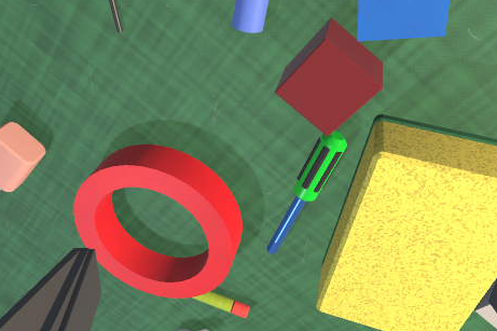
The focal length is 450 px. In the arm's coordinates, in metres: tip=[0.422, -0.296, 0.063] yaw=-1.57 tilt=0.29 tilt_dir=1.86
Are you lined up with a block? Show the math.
Block: at (331, 78)
Where the gripper would land: (333, 84)
Offset right in the picture ≈ -0.001 m
Offset up in the picture ≈ 0.002 m
Picture right, in the arm's axes = (cos(yaw), sin(yaw)) = (cos(-1.57), sin(-1.57)) = (0.001, -1.000)
Picture up, in the arm's axes = (-sin(yaw), cos(yaw)) = (1.000, 0.001)
Move = offset right × picture right + offset up × picture up = -0.001 × (0.001, -1.000) + 0.002 × (1.000, 0.001) = (0.002, 0.001) m
New position = tip + move = (0.422, -0.296) + (0.002, 0.001) = (0.424, -0.295) m
Distance to move = √(0.002² + 0.001²) = 0.002 m
Lined up (within 0.02 m)? 0.002 < 0.02, so yes
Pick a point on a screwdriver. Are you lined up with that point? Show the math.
Screwdriver: at (311, 181)
Where the gripper would land: (333, 84)
Offset right in the picture ≈ -0.003 m
Offset up in the picture ≈ -0.061 m
Picture right, in the arm's axes = (cos(yaw), sin(yaw)) = (cos(-1.57), sin(-1.57)) = (0.001, -1.000)
Picture up, in the arm's axes = (-sin(yaw), cos(yaw)) = (1.000, 0.001)
Move = offset right × picture right + offset up × picture up = -0.003 × (0.001, -1.000) + (-0.061) × (1.000, 0.001) = (-0.061, 0.003) m
New position = tip + move = (0.422, -0.296) + (-0.061, 0.003) = (0.361, -0.293) m
Distance to move = √((-0.061)² + 0.003²) = 0.061 m
Lined up (within 0.02 m)? 0.061 ≥ 0.02, so no
